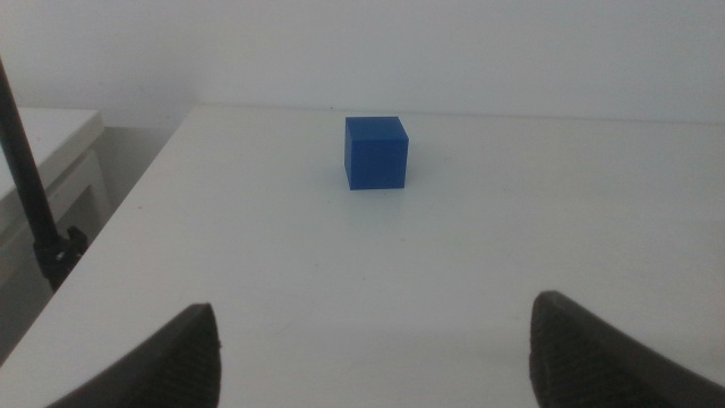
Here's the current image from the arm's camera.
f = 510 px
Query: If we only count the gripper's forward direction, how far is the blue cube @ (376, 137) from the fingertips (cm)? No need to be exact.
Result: 34cm.
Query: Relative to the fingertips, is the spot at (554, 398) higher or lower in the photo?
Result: Lower.
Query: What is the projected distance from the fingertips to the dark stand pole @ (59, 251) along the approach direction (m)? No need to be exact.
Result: 0.32m.
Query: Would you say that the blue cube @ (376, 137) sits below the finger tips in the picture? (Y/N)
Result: N.
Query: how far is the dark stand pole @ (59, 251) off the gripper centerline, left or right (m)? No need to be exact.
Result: Left: 0.28m.
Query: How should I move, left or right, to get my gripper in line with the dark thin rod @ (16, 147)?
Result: Left.
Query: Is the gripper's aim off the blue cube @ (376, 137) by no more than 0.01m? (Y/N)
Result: N.
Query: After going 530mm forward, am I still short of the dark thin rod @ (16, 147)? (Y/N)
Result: N.
